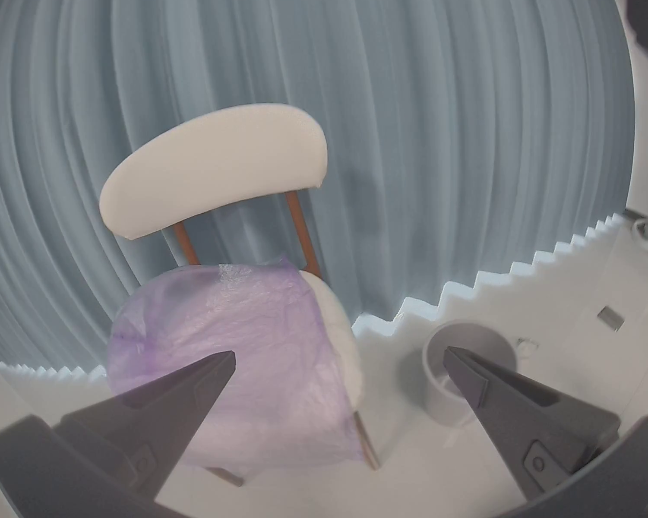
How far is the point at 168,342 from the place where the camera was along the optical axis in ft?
1.07

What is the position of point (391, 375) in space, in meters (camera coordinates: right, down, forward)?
(0.237, 0.420, 0.735)

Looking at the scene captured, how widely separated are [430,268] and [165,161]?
0.90 m

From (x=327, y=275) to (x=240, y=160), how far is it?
435mm

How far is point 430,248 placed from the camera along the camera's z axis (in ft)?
2.58

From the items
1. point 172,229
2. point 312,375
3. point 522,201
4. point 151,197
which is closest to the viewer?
point 312,375

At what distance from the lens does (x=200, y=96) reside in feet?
1.38

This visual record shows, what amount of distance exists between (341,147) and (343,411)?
59.3 cm

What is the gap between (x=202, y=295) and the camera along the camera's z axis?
0.40m

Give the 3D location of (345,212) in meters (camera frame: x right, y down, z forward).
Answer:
(0.064, -0.138, 0.659)

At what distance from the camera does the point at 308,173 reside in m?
0.39

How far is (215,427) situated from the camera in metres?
0.20

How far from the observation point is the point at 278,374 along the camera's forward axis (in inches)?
10.54

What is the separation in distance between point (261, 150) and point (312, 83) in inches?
11.26

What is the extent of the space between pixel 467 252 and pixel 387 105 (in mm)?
677

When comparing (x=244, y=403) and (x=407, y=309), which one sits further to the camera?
(x=407, y=309)

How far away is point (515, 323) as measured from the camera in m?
0.71

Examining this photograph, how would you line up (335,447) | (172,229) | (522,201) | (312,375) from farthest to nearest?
(522,201), (172,229), (312,375), (335,447)

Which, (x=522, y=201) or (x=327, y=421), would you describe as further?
(x=522, y=201)

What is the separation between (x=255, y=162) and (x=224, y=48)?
0.34 meters

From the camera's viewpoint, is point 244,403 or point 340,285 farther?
point 340,285

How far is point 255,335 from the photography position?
0.34m

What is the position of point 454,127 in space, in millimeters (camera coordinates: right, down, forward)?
(424, -423, 585)
